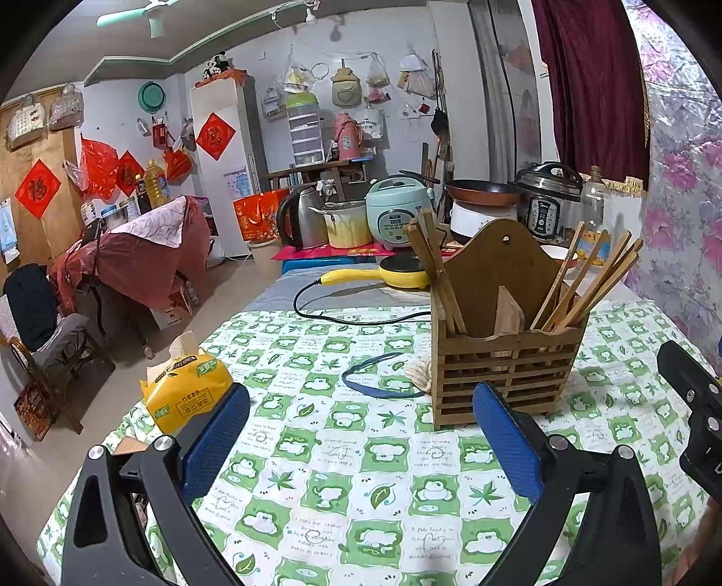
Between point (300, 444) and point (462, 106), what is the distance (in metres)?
2.300

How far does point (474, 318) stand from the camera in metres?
0.261

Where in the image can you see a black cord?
(347,322)

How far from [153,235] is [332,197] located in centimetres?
124.1

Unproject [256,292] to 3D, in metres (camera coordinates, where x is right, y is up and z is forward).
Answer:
(-0.715, 0.098, 1.782)

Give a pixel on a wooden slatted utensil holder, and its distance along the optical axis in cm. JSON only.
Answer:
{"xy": [505, 360], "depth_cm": 21.5}

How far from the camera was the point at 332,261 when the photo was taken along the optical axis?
885 mm

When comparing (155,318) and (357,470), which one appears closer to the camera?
(357,470)

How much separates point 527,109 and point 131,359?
3.447m

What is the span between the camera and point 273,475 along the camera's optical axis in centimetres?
22.5

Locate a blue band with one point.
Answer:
[374, 374]

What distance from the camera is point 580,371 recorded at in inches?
11.11

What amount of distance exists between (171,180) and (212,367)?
2813 mm

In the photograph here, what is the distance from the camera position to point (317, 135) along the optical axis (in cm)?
174.9

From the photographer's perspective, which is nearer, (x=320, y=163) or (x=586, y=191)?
(x=586, y=191)

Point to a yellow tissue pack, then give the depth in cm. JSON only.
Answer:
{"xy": [187, 387], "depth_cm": 26.3}

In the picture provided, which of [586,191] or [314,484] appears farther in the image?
[586,191]

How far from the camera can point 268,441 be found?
0.266 metres

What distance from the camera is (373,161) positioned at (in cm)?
211.5

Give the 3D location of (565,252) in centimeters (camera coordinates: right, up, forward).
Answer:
(52.6, 14.3, 57.1)

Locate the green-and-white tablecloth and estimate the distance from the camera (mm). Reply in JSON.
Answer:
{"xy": [361, 473], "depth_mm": 225}

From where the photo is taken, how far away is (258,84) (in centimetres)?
177.1
